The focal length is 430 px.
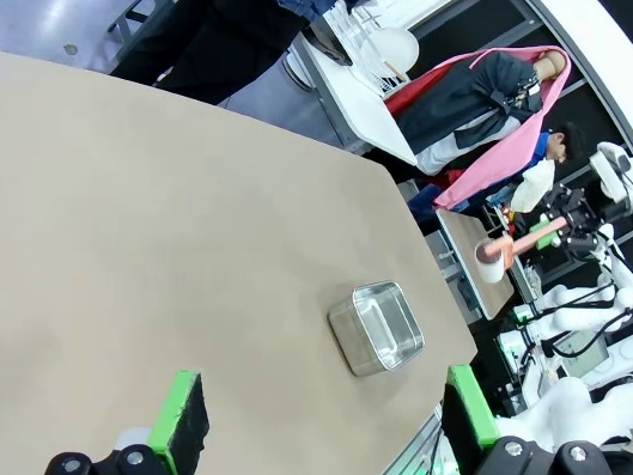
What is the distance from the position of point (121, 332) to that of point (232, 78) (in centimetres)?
93.1

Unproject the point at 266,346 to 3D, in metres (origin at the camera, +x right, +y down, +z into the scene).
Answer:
(-0.057, 0.124, 0.483)

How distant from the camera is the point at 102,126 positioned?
0.44m

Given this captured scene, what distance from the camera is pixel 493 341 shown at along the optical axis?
1811 mm

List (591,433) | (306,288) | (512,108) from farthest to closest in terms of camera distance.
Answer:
1. (512,108)
2. (591,433)
3. (306,288)

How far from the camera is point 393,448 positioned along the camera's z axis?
0.57 metres

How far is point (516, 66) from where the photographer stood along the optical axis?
1735 millimetres

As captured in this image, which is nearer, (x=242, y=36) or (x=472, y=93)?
(x=242, y=36)

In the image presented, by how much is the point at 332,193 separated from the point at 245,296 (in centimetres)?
39.7

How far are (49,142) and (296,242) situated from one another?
37.8cm

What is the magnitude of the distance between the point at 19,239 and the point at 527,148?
2.04 m

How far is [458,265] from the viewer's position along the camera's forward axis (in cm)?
199.6

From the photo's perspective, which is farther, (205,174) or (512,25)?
(512,25)

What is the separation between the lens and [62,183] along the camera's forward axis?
0.36 meters

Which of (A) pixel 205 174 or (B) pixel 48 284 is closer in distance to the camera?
(B) pixel 48 284

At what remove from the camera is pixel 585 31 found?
3.70 metres

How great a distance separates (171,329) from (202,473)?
137mm

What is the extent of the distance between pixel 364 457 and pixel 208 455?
0.810 ft

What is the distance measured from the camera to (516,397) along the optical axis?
1796mm

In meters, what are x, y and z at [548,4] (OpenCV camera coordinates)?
(2.594, -2.663, 3.914)

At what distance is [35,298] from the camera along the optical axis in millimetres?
291

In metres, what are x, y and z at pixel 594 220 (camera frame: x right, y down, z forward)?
(0.446, -0.032, 0.602)

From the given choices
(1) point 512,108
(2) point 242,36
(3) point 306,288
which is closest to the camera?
(3) point 306,288
